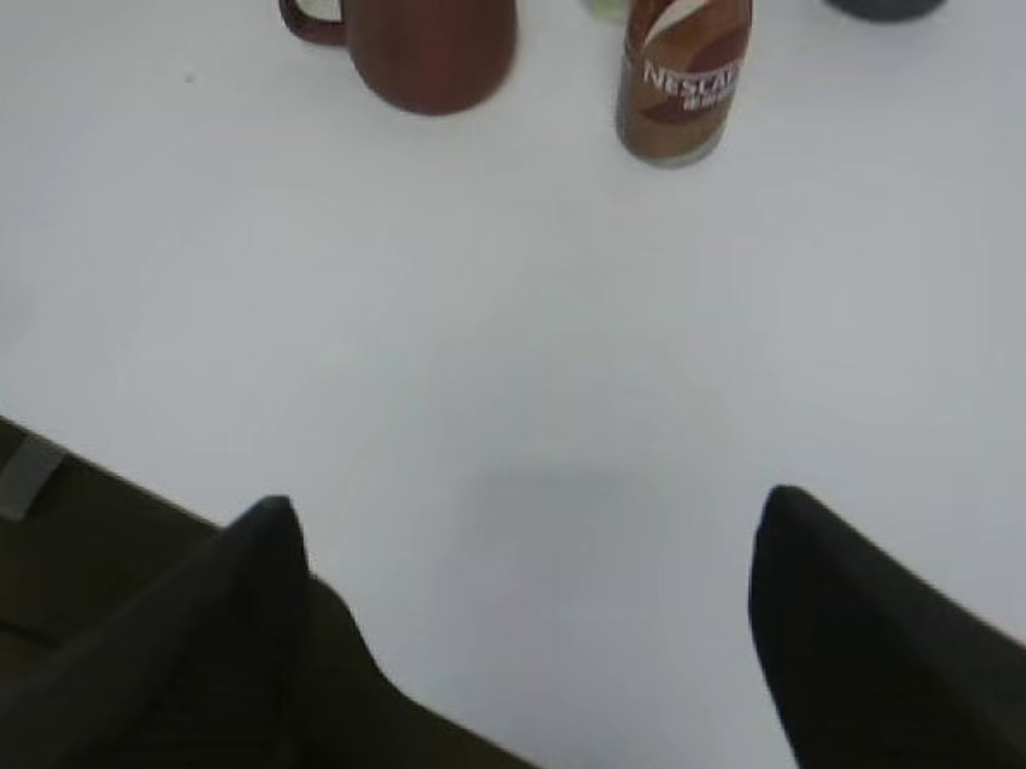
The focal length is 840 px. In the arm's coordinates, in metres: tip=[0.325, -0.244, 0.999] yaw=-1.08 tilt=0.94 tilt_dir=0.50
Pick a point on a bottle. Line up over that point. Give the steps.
Bottle: pixel (685, 43)
Where the gripper would land: (532, 742)
Error right in the image ≈ 0.068 m
Error up in the image ≈ 0.264 m
Image right, in the arm's axes = (cos(yaw), sin(yaw)) = (cos(-1.08), sin(-1.08)) = (0.471, -0.882)
Image up, in the arm's axes = (-sin(yaw), cos(yaw)) = (0.882, 0.471)
Move = error right × image right + error up × image up = 0.068 × (0.471, -0.882) + 0.264 × (0.882, 0.471) = (0.265, 0.064) m
Goal = tip + move = (0.325, -0.244) + (0.265, 0.064) = (0.590, -0.180) m
Length of the move = √(0.265² + 0.064²) = 0.273 m
Already lined up (within 0.02 m)? 0.273 ≥ 0.02, so no
